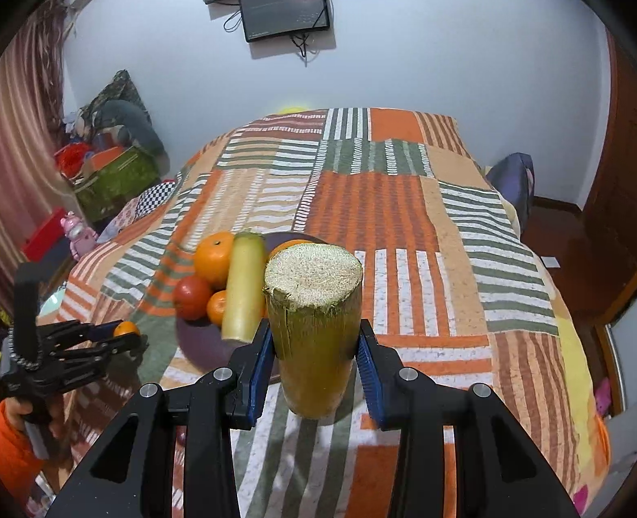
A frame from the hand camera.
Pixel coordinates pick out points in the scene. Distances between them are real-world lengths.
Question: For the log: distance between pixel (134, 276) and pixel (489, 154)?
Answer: about 164.8 cm

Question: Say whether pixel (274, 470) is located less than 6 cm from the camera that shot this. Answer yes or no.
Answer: no

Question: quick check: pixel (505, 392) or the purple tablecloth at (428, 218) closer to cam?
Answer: I don't see the purple tablecloth anywhere in the frame.

